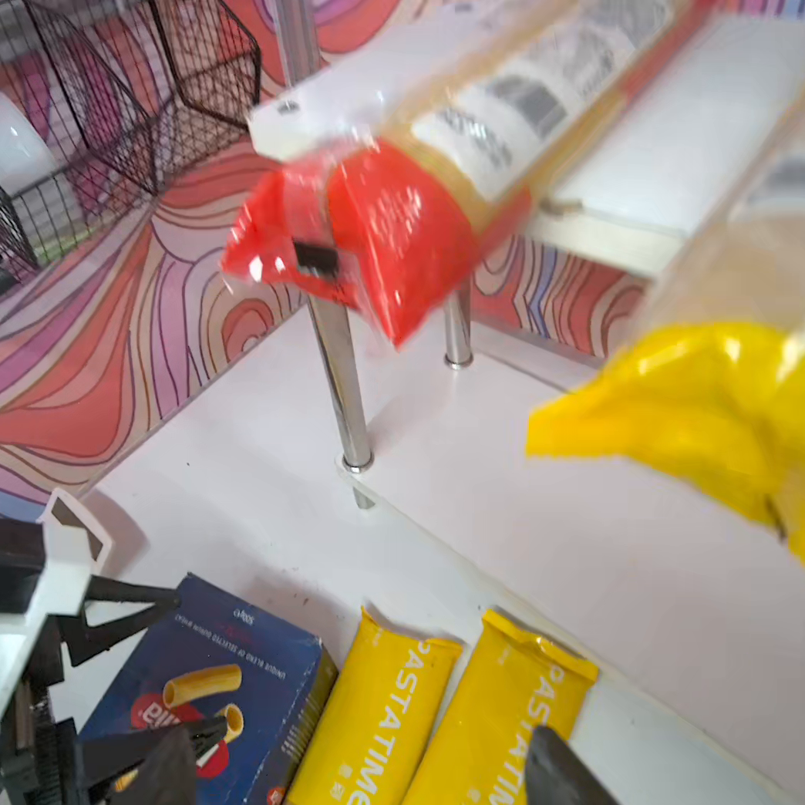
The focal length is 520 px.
In the wrist-mounted camera's picture, how far above or below the tool's aim does the yellow PASTATIME bag @ (362, 756) appear in centimeters?
Just 26.6 cm down.
Tell me the sideways offset of the yellow PASTATIME bag @ (362, 756) relative to the end effector. (in centimeters)
That's 1.2 cm to the right.
Teleop check — nudging the hand 43 cm forward, would it still be short of the wide blue rigatoni box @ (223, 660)?
no
left or right to line up w/ the wide blue rigatoni box?
For the wide blue rigatoni box, it's left.
